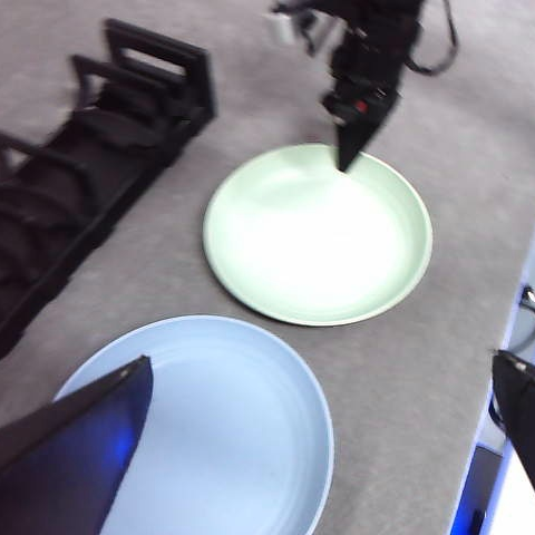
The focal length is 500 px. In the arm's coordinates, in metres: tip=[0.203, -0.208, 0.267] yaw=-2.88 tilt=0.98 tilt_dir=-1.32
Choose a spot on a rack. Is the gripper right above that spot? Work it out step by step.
Rack: pixel (60, 201)
Going straight down, the gripper lands at: (318, 532)
Offset right in the picture ≈ -0.228 m
Offset up in the picture ≈ 0.258 m
Picture right, in the arm's axes = (cos(yaw), sin(yaw)) = (cos(-2.88), sin(-2.88)) = (-0.966, -0.259)
Picture up, in the arm's axes = (-sin(yaw), cos(yaw)) = (0.259, -0.966)
Move = offset right × picture right + offset up × picture up = -0.228 × (-0.966, -0.259) + 0.258 × (0.259, -0.966) = (0.287, -0.190) m
New position = tip + move = (0.203, -0.208) + (0.287, -0.190) = (0.490, -0.398) m
Distance to move = √(0.287² + (-0.190)²) = 0.344 m
Lined up (within 0.02 m)? 0.344 ≥ 0.02, so no
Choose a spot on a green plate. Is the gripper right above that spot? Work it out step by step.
Green plate: pixel (315, 239)
Going straight down, the gripper lands at: (318, 532)
Offset right in the picture ≈ -0.003 m
Offset up in the picture ≈ 0.242 m
Picture right, in the arm's axes = (cos(yaw), sin(yaw)) = (cos(-2.88), sin(-2.88)) = (-0.966, -0.259)
Picture up, in the arm's axes = (-sin(yaw), cos(yaw)) = (0.259, -0.966)
Move = offset right × picture right + offset up × picture up = -0.003 × (-0.966, -0.259) + 0.242 × (0.259, -0.966) = (0.066, -0.233) m
New position = tip + move = (0.203, -0.208) + (0.066, -0.233) = (0.269, -0.441) m
Distance to move = √(0.066² + (-0.233)²) = 0.242 m
Lined up (within 0.02 m)? 0.242 ≥ 0.02, so no
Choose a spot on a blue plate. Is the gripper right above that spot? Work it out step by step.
Blue plate: pixel (221, 424)
Going straight down, the gripper lands at: (318, 532)
Offset right in the picture ≈ -0.071 m
Offset up in the picture ≈ 0.070 m
Picture right, in the arm's axes = (cos(yaw), sin(yaw)) = (cos(-2.88), sin(-2.88)) = (-0.966, -0.259)
Picture up, in the arm's axes = (-sin(yaw), cos(yaw)) = (0.259, -0.966)
Move = offset right × picture right + offset up × picture up = -0.071 × (-0.966, -0.259) + 0.070 × (0.259, -0.966) = (0.087, -0.049) m
New position = tip + move = (0.203, -0.208) + (0.087, -0.049) = (0.290, -0.257) m
Distance to move = √(0.087² + (-0.049)²) = 0.100 m
Lined up (within 0.02 m)? 0.100 ≥ 0.02, so no
